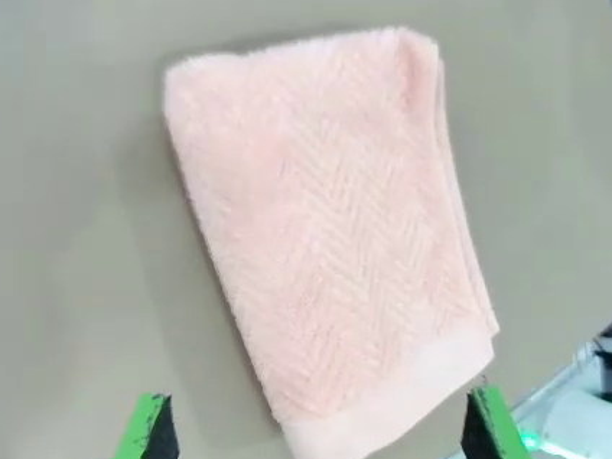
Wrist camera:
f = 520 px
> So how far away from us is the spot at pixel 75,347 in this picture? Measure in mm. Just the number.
294
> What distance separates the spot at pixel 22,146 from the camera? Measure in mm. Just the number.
286
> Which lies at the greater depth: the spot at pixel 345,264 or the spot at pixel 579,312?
spot at pixel 579,312
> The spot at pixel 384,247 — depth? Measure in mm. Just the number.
334
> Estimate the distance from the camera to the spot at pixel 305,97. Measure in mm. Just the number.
308
